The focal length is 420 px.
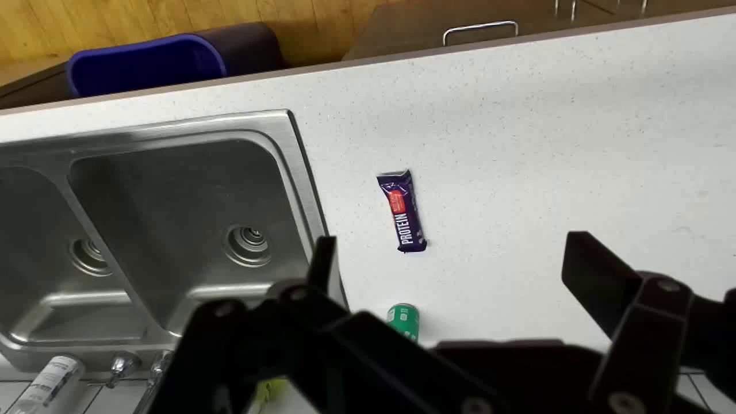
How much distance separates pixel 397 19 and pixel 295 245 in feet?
1.915

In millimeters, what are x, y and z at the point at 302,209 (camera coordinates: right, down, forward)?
(-108, 11, 653)

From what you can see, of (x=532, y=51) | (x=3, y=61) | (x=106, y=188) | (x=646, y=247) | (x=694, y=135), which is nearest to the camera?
(x=532, y=51)

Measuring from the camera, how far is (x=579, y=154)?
22.00 inches

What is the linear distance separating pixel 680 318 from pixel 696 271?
69.8 cm

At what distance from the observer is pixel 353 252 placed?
2.268ft

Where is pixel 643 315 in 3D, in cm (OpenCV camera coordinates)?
(6.1, 2.5, 9.4)

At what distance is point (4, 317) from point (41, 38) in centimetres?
99.7

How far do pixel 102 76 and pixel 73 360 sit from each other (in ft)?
2.090

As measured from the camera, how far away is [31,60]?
1.445m

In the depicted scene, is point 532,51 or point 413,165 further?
point 413,165

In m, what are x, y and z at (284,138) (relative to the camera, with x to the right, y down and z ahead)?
(-0.121, -0.089, 0.586)

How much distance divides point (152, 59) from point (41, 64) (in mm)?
567

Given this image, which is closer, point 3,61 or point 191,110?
point 191,110

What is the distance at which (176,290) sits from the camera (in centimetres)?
91.1

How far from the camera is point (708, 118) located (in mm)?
517

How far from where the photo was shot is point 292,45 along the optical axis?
1.346 metres

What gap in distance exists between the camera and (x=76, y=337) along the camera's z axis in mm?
924

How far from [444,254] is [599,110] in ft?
0.983

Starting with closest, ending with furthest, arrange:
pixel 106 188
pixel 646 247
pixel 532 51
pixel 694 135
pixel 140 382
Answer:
1. pixel 532 51
2. pixel 694 135
3. pixel 646 247
4. pixel 106 188
5. pixel 140 382

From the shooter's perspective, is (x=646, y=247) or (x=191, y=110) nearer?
(x=191, y=110)

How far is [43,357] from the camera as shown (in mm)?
936

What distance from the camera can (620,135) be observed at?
0.540m
